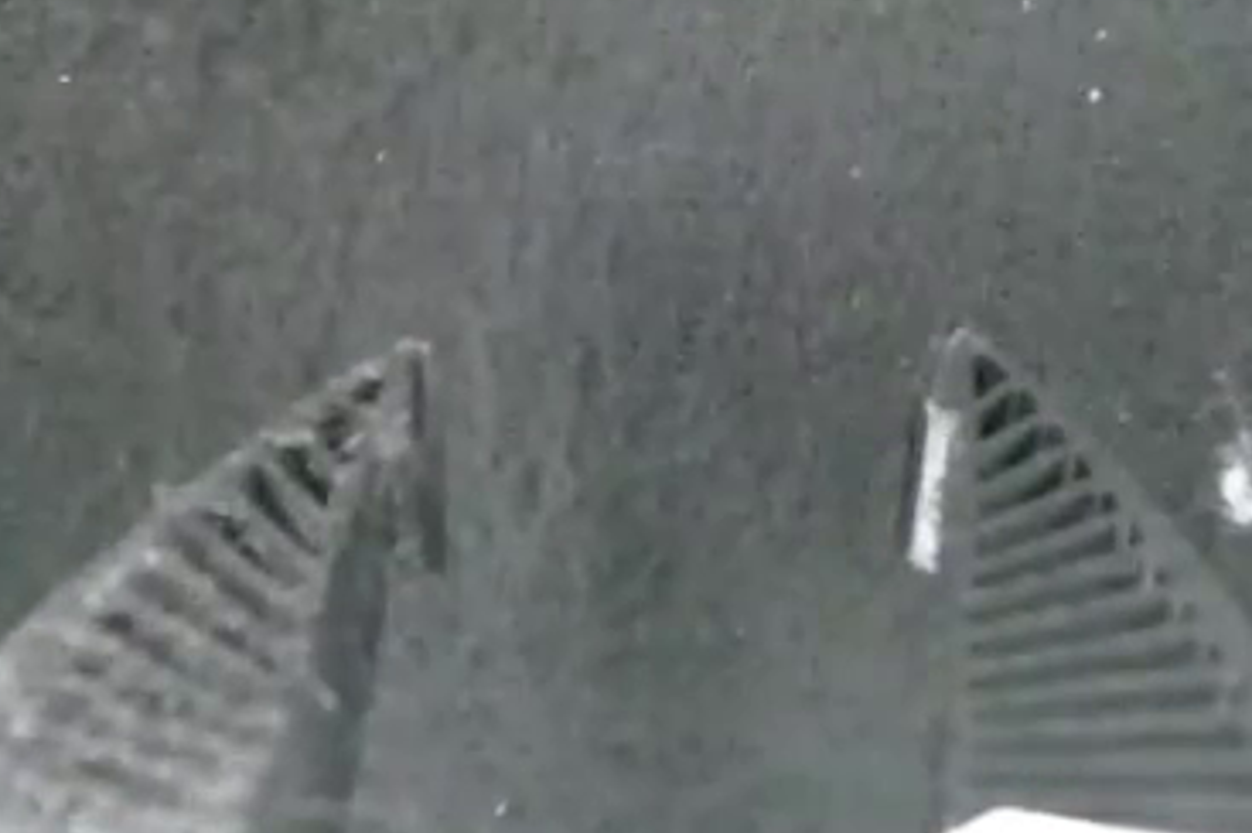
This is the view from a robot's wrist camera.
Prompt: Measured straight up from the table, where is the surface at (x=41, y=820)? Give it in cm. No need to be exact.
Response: 6 cm

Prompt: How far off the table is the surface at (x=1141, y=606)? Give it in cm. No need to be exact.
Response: 4 cm

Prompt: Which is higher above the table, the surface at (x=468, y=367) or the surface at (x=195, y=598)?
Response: the surface at (x=195, y=598)

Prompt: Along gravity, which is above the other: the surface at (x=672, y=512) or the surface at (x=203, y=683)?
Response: the surface at (x=203, y=683)

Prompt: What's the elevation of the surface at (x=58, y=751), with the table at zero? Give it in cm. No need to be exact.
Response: 6 cm

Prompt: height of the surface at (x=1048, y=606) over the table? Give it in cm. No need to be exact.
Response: 4 cm

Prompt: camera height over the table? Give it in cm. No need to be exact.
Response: 14 cm

